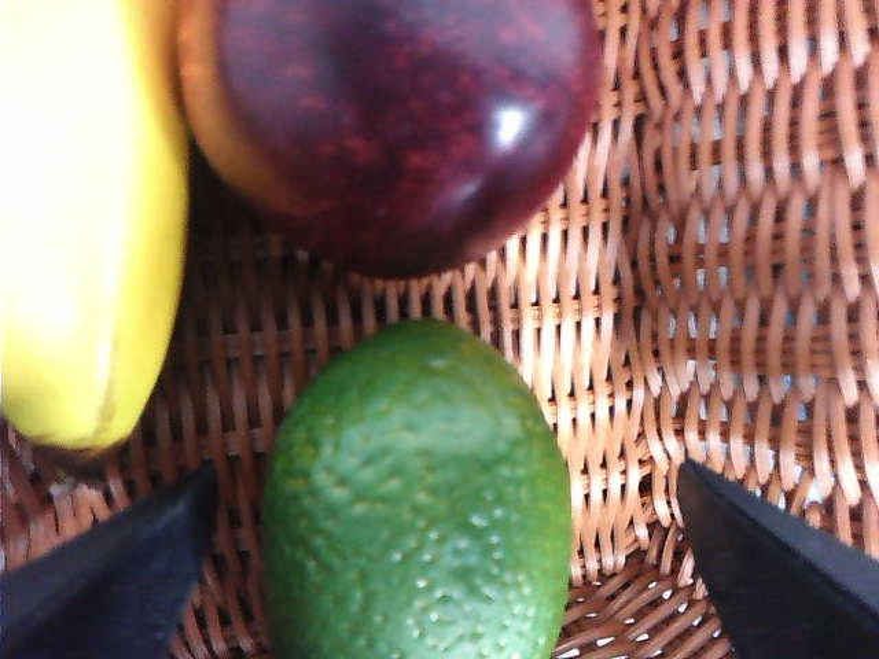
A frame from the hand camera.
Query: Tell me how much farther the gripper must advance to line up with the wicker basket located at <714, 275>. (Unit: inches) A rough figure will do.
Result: 1 in.
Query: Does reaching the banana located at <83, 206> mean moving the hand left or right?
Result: Left.
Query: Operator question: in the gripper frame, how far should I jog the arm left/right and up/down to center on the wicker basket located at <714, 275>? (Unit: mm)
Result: Right 57 mm / up 34 mm.
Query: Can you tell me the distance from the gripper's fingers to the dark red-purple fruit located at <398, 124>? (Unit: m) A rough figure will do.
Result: 0.07 m.
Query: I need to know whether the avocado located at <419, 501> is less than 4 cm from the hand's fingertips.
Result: Yes.
